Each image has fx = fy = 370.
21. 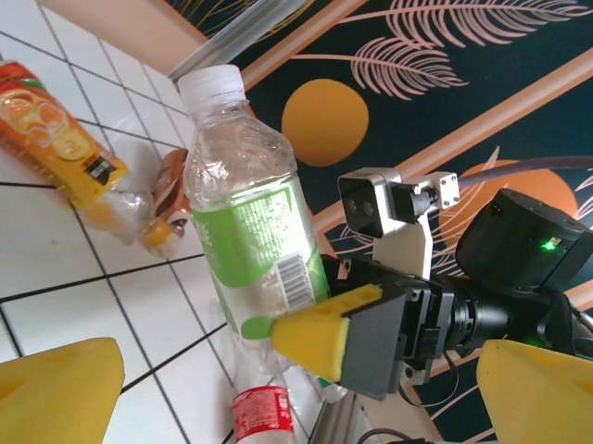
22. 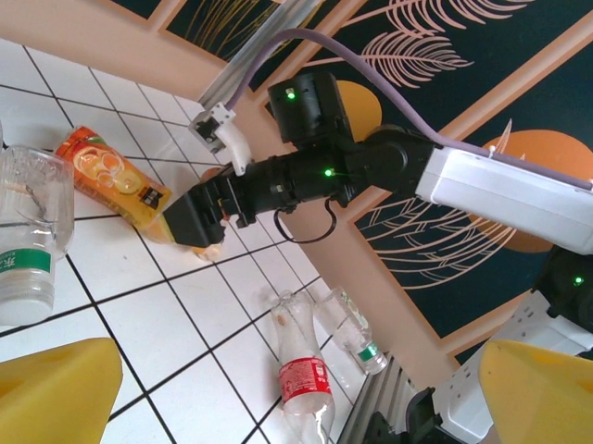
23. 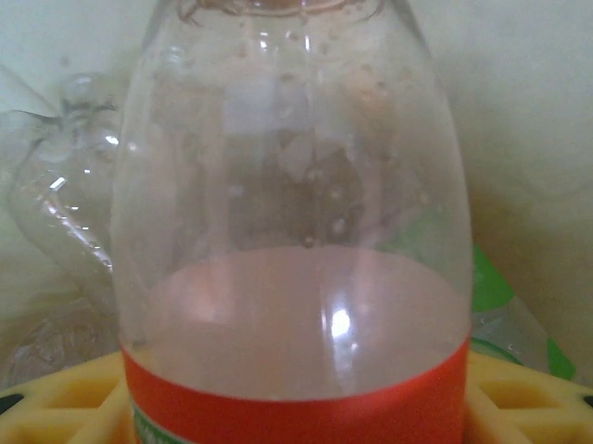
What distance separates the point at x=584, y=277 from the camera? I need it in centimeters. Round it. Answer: 13 centimetres
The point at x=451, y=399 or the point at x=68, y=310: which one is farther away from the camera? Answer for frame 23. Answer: The point at x=68, y=310
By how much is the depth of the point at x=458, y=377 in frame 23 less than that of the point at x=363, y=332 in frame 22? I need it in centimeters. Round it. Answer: 60 centimetres
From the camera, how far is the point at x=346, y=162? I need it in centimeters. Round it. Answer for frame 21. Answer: 74 centimetres
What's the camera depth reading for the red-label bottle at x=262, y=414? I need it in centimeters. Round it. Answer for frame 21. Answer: 37 centimetres
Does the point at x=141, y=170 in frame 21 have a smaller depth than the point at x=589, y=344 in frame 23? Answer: Nope
